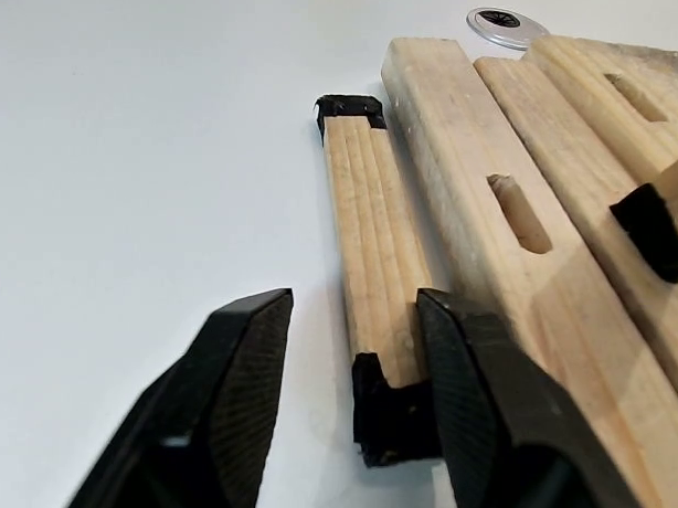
Operator: which one is more distant point (596, 309) or the short black-capped bar near (371, 231)
Robot: The short black-capped bar near (371, 231)
Operator: distance from point (601, 204) to the short black-capped bar near (371, 231)?
Robot: 8 centimetres
Operator: Is the gap between the camera and point (668, 158) smaller than 6 centimetres?
Robot: No
Operator: Is the separation between point (601, 204) and the camera under 20 centimetres?
Robot: Yes
Operator: How far away from the viewer does point (520, 53) sit?
Robot: 21 centimetres
Operator: If I'm looking through this camera, how far away is point (631, 187)?
Robot: 11 centimetres
Operator: how far point (668, 158) from point (541, 265)
Robot: 8 centimetres
